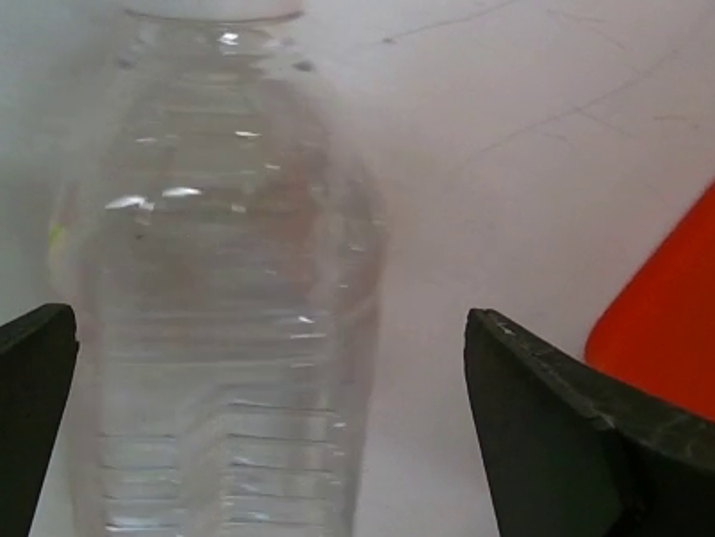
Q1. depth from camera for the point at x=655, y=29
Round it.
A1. approximately 22 cm

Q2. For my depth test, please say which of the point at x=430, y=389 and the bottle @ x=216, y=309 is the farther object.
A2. the point at x=430, y=389

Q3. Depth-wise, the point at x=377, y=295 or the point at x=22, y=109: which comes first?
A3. the point at x=22, y=109

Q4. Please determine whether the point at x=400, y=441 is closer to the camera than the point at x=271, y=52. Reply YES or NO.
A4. NO

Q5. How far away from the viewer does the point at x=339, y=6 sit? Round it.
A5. approximately 20 cm

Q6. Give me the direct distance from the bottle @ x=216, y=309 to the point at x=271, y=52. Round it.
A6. approximately 9 cm

